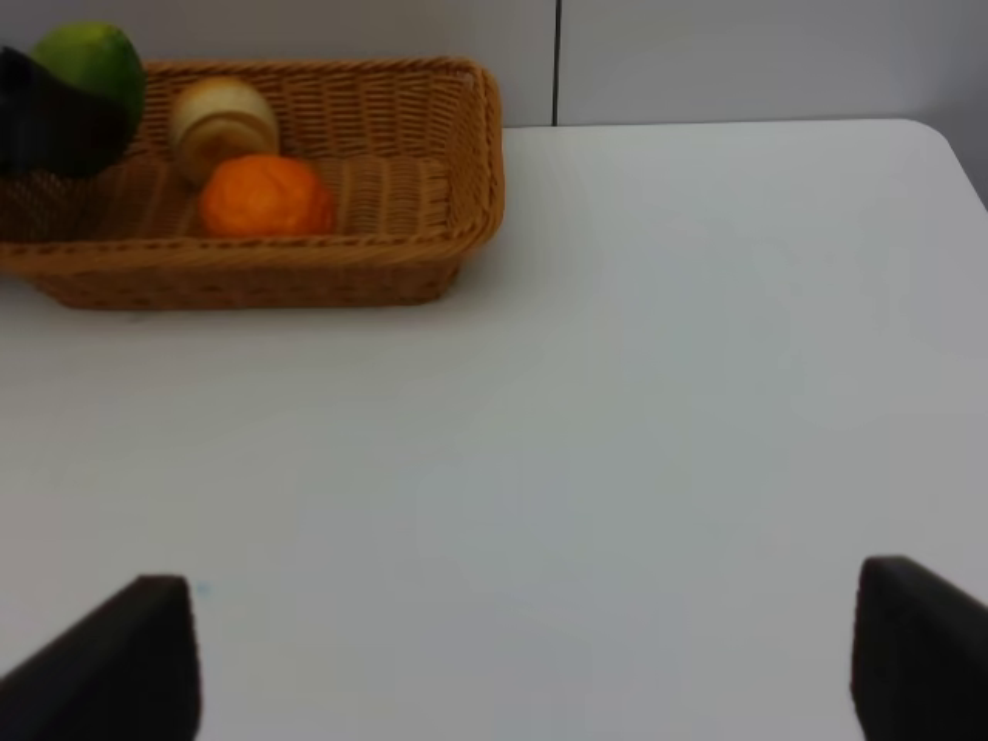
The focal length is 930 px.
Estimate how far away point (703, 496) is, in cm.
45.3
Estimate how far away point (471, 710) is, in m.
0.383
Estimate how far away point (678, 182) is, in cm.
62.4
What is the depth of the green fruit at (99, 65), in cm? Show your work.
Real size ~ 4.0 cm
Edge pixels: (83, 90), (123, 32)
Apparent size = sqrt((123 - 83)**2 + (90 - 32)**2) = 70 px
Depth = focal length * real size / apparent size = 930 * 4.0 / 70 = 53.1 cm
